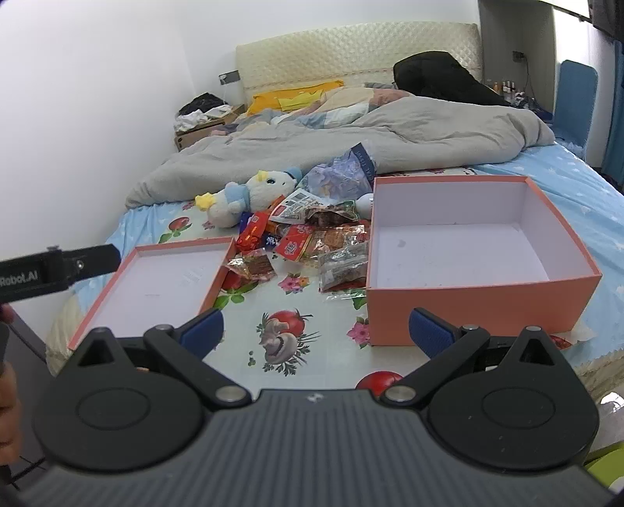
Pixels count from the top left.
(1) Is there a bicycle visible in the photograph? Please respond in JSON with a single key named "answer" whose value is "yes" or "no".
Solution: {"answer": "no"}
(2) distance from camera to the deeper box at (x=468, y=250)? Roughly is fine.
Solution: 0.51 m.
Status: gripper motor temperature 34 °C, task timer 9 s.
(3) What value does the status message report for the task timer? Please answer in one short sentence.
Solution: The task timer is reported as 9 s.
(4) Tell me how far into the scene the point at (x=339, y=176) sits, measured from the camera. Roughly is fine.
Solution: 0.67 m.
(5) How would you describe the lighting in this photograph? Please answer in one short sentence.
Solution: The scene is brightly and fairly evenly lit.
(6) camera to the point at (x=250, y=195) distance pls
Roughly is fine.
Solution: 0.69 m.
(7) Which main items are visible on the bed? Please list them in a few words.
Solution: Duvet, pillows, plush toy, packaged items, two open boxes
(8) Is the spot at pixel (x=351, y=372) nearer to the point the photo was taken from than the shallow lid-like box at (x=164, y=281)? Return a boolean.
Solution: True
